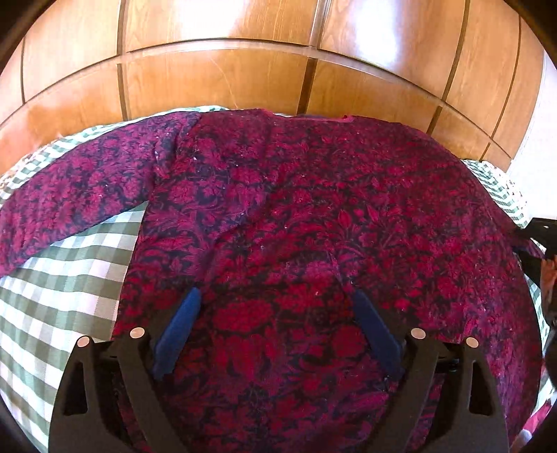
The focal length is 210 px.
**Less than 600 mm from the camera: is that where the glossy wooden panelled wall at column 243, row 70 is? Reply YES or NO.**
YES

**Depth comparison between point column 158, row 327 and point column 228, row 226: which is farther?**
point column 228, row 226

**Does point column 178, row 323 or point column 117, row 256 sit farther from the camera?**
point column 117, row 256

